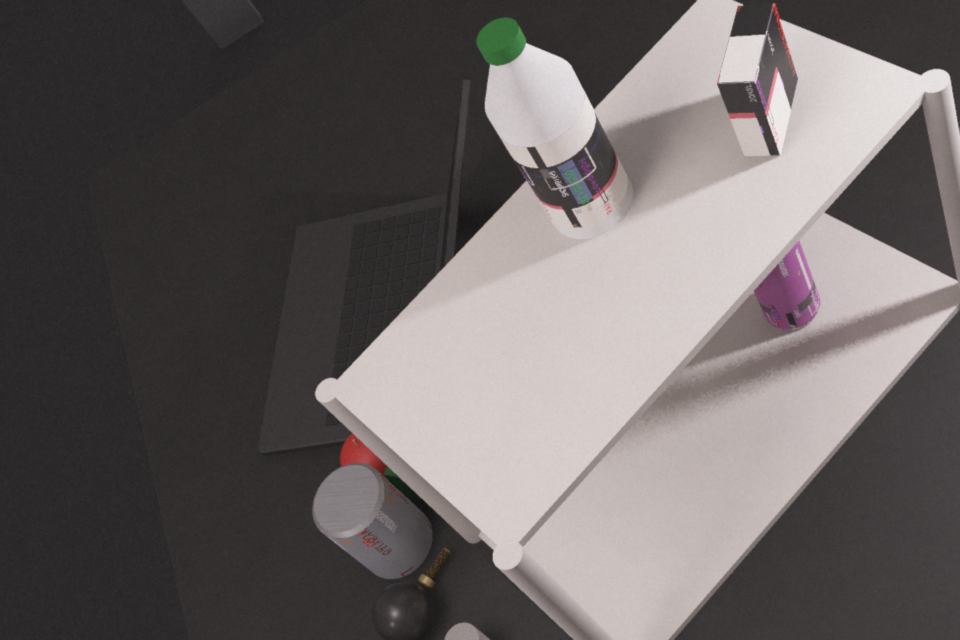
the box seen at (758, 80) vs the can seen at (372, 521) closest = the box
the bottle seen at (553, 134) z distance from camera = 33.7 in
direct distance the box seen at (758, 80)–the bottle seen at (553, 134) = 5.7 in
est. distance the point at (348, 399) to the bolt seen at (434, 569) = 11.1 in
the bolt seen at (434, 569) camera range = 46.3 in
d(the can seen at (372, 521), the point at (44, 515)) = 68.7 in
